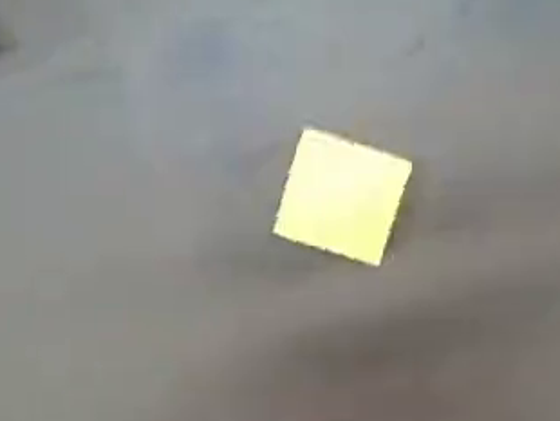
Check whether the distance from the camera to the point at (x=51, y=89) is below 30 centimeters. Nope.
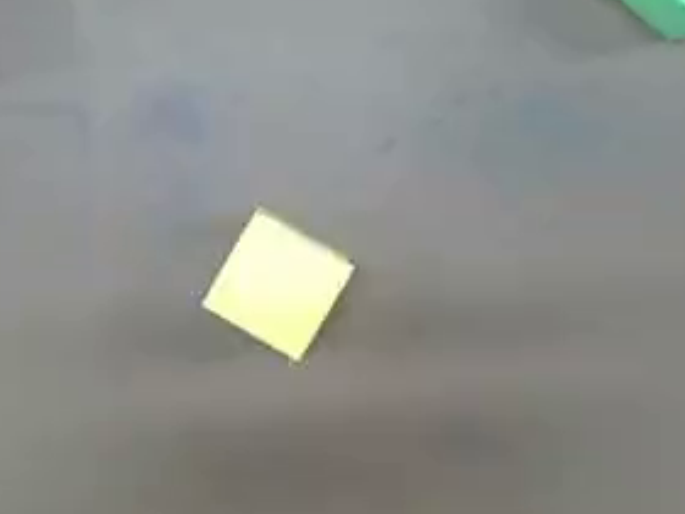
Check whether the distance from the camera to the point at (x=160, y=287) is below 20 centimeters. Nope.
